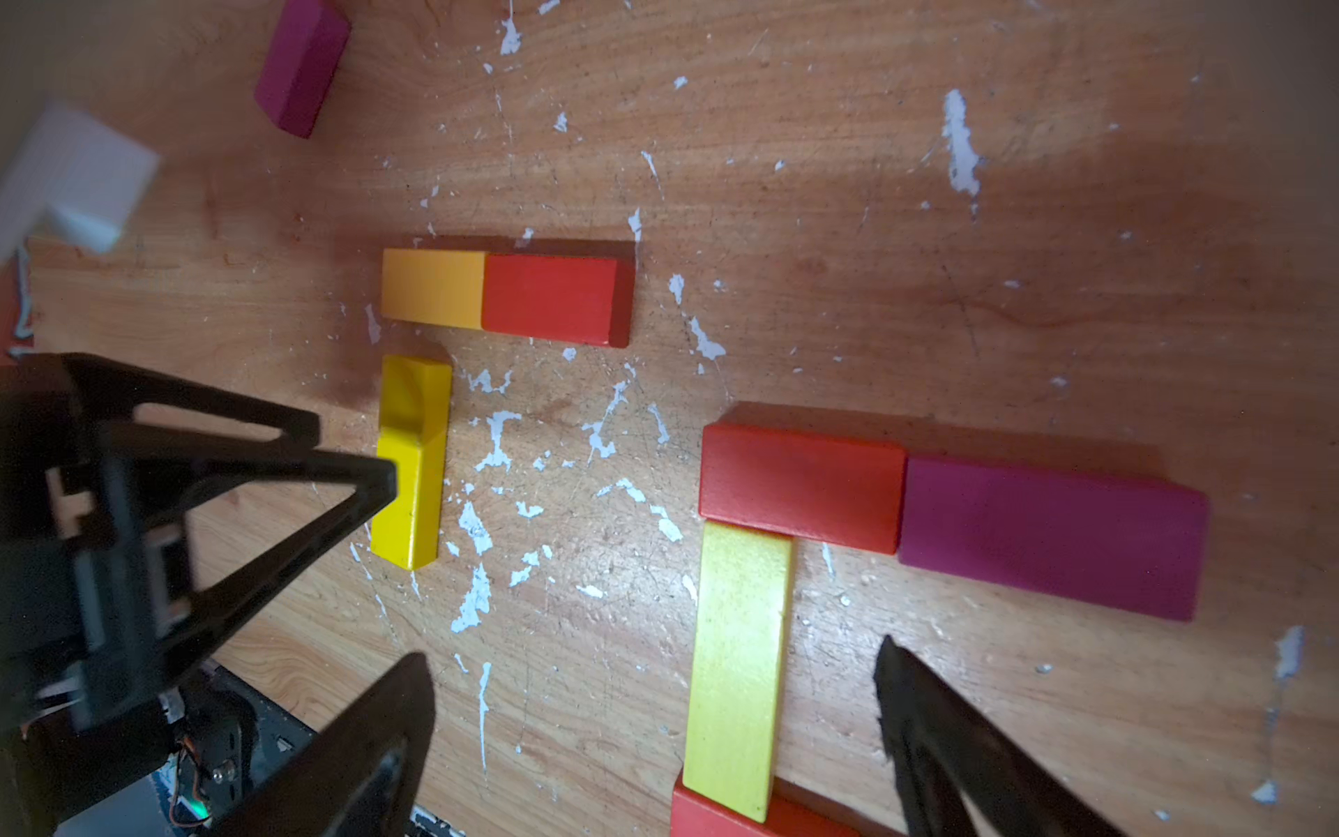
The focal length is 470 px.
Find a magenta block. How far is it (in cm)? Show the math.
Position in the image: (300, 65)
Opposite edges: (267, 51), (333, 76)
Span in pixels = √((333 − 267)² + (76 − 51)²) = 71 px
Real span ≈ 3.4 cm
Depth = focal length × real span / span in pixels = 470 × 3.4 / 71 = 22.5 cm
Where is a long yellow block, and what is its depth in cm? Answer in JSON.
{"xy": [738, 667], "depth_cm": 15.3}
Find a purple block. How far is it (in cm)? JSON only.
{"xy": [1051, 536], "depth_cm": 11.6}
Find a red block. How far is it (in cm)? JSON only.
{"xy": [800, 485], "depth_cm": 14.1}
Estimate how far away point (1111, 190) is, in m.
0.119
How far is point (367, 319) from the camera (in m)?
0.243
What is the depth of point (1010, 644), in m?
0.133
